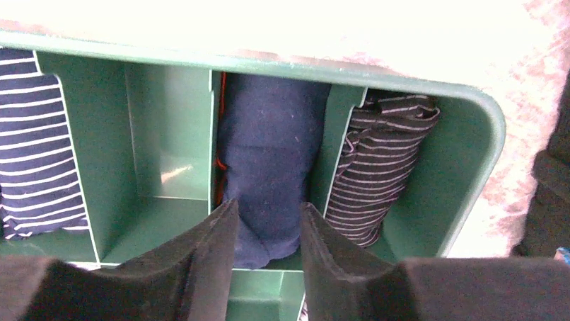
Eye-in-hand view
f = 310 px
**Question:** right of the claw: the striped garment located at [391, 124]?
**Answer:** Yes

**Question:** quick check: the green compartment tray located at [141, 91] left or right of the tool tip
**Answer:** Left

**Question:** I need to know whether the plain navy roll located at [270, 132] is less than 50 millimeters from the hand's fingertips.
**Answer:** Yes

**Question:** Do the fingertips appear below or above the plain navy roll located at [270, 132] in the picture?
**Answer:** Below

